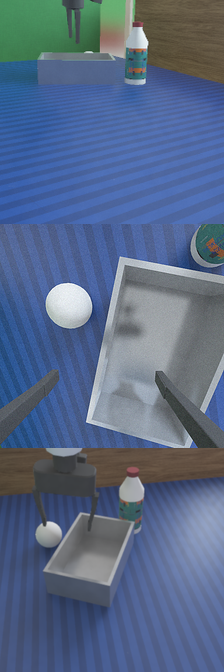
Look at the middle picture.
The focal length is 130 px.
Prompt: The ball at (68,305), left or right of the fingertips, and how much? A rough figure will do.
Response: 5 centimetres to the left

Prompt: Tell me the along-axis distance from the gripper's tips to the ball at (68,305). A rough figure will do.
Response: Around 6 centimetres

